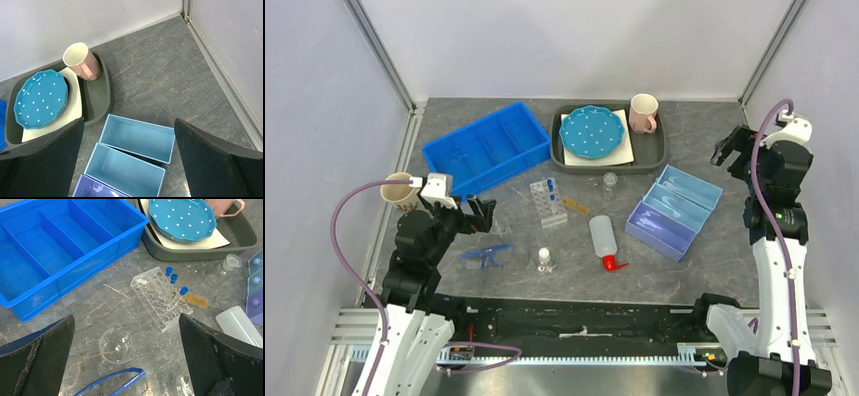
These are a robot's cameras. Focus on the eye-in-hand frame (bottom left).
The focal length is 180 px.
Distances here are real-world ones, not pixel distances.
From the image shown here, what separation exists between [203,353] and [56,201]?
0.461m

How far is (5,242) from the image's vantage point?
0.395m

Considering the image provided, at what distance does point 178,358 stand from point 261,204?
30.59 inches

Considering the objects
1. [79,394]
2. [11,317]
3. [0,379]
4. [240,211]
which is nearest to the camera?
[0,379]

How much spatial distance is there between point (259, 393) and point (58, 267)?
16.28 inches

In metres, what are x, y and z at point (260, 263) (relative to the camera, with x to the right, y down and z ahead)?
(0.358, -0.095, 0.508)

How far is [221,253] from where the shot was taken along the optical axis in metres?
0.489

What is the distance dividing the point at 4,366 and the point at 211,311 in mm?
452

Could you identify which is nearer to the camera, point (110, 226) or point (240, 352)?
point (240, 352)

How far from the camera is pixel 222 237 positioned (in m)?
0.528

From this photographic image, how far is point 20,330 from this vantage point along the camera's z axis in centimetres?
33.3

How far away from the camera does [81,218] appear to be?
0.447 meters

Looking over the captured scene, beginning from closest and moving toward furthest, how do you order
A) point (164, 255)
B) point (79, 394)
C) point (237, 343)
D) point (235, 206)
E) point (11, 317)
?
point (237, 343)
point (79, 394)
point (11, 317)
point (164, 255)
point (235, 206)

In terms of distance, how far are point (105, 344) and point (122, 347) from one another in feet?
0.107

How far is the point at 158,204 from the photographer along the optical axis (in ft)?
1.682

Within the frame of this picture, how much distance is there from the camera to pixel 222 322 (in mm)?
405

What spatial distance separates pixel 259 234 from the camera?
64.7 cm

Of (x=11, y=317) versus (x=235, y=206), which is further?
(x=235, y=206)

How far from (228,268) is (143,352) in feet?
0.893

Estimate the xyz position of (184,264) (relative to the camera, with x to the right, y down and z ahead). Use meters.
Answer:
(0.144, -0.090, 0.499)

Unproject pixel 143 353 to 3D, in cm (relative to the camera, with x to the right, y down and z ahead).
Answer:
(2.4, 11.2, 36.4)

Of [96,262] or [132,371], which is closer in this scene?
[132,371]

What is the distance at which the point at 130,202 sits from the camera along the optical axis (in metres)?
0.575
